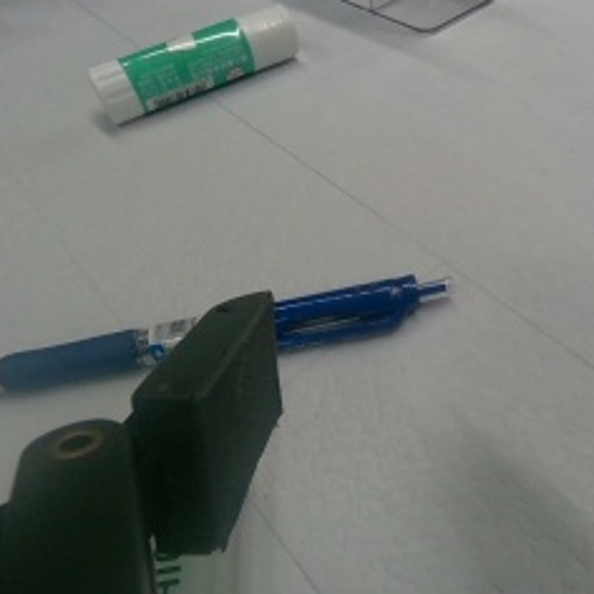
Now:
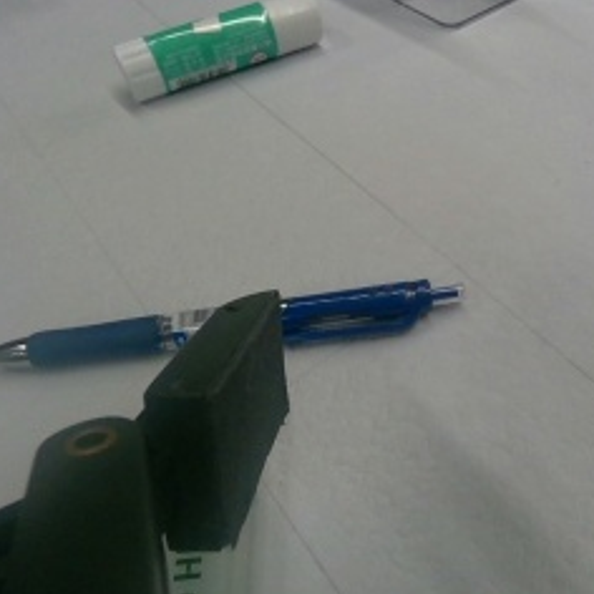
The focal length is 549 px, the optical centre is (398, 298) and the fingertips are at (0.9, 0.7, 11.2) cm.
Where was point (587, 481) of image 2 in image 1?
out of view
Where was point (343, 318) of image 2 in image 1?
[328, 320]
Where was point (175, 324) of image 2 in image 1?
[151, 337]
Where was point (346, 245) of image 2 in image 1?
[329, 248]
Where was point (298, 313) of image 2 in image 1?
[284, 316]
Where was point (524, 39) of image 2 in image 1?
[503, 39]
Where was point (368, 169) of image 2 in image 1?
[350, 173]
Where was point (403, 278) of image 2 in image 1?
[389, 275]
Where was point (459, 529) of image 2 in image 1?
[459, 534]
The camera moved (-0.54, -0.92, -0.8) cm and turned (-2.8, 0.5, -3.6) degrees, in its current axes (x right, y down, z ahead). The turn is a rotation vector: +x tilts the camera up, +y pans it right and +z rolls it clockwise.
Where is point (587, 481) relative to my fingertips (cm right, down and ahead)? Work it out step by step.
Same point in image 1: out of view, so can't triangulate
Estimated depth ≈ 14.7 cm
Right of the camera = (x - centre x) × depth / focal length = (587 - 398) × 14.7 / 549 = 5.1 cm
Down from the camera = (y - centre y) × depth / focal length = (481 - 298) × 14.7 / 549 = 4.9 cm
From the fingertips = (right, down, depth) - fingertips = (5.1, 4.9, 14.7) - (0.9, 0.7, 11.2) = (4.2, 4.2, 3.5) cm
Between the fingers? no
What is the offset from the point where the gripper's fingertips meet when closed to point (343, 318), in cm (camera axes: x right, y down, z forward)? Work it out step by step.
Same point in image 1: (328, 320)
Lens distortion: small
Without the rotation = (328, 320) rotated by (2.8, -0.5, 3.6) degrees = (323, 289)
Disparity in y = 289 - 318 = -29 px
Pixels from centre = 289 - 298 = -9 px
Depth = (focal length × move down - pixels from centre × move ahead) / disparity = (549 × (-0.92) - (-9) × (-0.8)) / (-29) = (-505.08 - 7.2) / (-29) = -512.28 / (-29) = 17.7 cm
Right of the camera = (x - centre x) × depth / focal length = (343 - 398) × 17.7 / 549 = -1.8 cm
Down from the camera = (y - centre y) × depth / focal length = (318 - 298) × 17.7 / 549 = 0.6 cm
From the fingertips = (right, down, depth) - fingertips = (-1.8, 0.6, 17.7) - (0.9, 0.7, 11.2) = (-2.7, -0.1, 6.5) cm
Between the fingers? no
